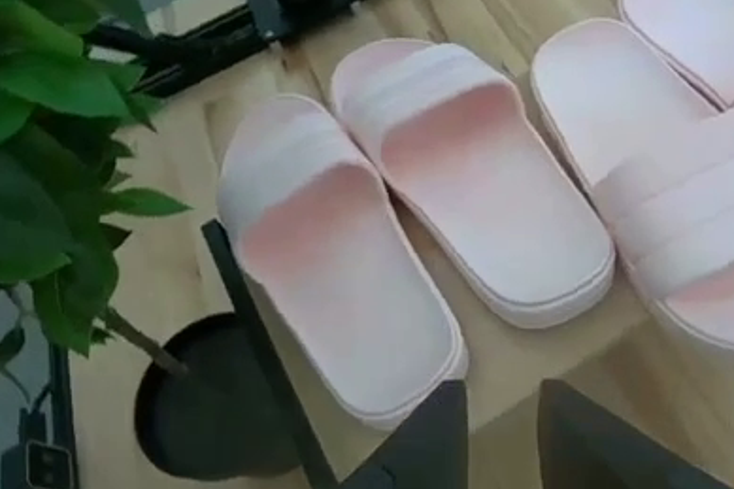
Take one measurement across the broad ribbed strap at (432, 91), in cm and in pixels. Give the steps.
Real size ≈ 9.0 cm
Edge pixels: (350, 129), (487, 66)
Size in the image = √((487 − 350)² + (129 − 66)²) = 151 px
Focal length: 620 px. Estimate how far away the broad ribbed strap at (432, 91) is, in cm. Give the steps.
Depth = focal length × real size ÷ size in the image = 620 × 9.0 ÷ 151 = 37.0 cm
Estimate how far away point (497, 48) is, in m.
0.660
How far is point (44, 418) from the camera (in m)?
0.548
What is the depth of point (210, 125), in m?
0.709
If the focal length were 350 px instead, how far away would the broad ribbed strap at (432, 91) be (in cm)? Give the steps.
Depth = focal length × real size ÷ size in the image = 350 × 9.0 ÷ 151 = 20.9 cm
